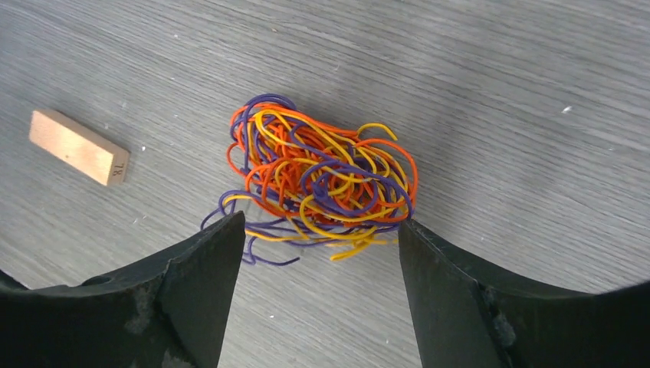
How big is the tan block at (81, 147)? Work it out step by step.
True size ≈ 7.7 cm
Edges: (32, 119), (124, 173)
Size in the image = √((124 - 32)² + (173 - 119)²) = 107 px
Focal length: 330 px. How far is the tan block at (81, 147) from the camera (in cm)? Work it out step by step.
Depth = focal length · true size / size in the image = 330 · 7.7 / 107 = 23.7 cm
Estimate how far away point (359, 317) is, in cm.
20.3
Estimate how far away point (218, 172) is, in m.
0.21
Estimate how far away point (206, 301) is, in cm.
10.5
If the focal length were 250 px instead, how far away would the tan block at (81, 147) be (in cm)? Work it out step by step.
Depth = focal length · true size / size in the image = 250 · 7.7 / 107 = 18.0 cm
